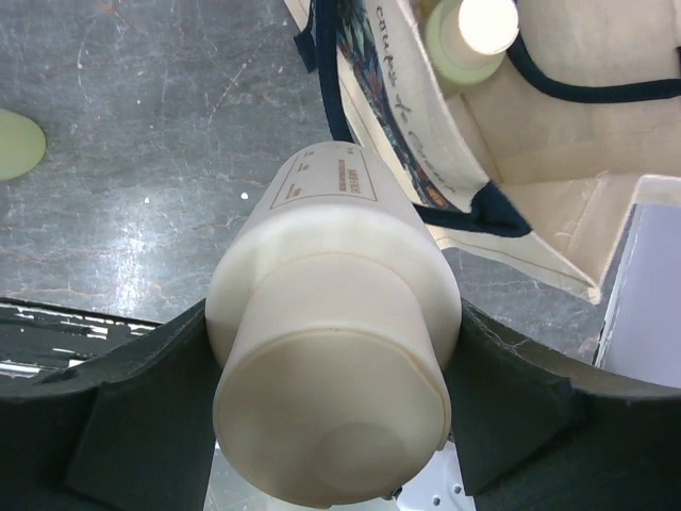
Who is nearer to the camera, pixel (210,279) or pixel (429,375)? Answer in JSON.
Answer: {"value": "pixel (429,375)"}
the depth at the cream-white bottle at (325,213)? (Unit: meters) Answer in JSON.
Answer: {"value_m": 0.106}
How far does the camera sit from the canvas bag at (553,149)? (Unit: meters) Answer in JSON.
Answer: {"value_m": 0.360}
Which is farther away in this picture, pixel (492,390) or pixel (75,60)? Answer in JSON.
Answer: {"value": "pixel (75,60)"}
